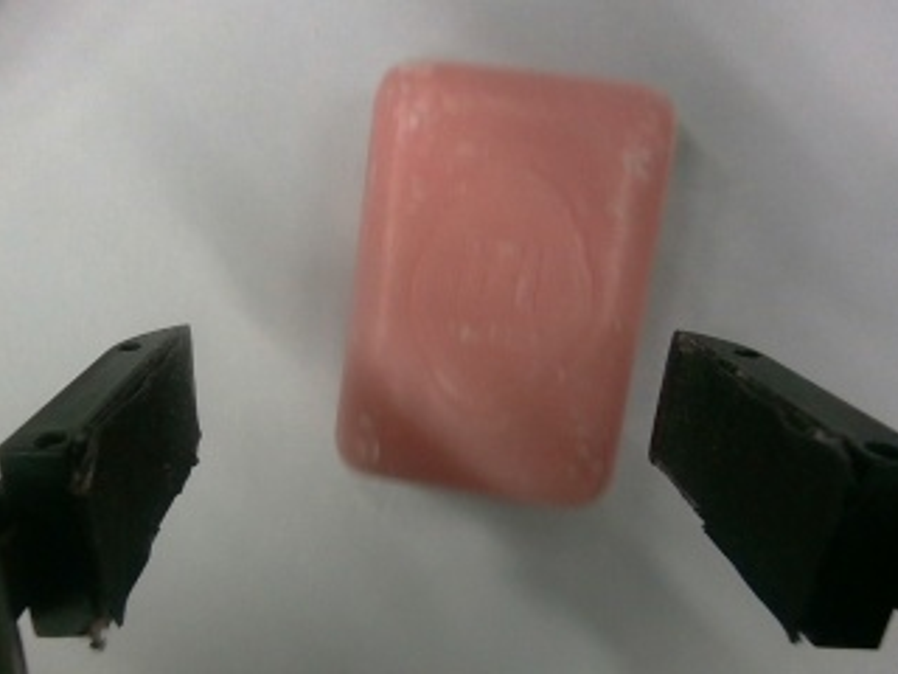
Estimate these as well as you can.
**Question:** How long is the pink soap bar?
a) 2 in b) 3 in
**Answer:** b) 3 in

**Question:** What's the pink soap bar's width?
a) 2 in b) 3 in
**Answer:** a) 2 in

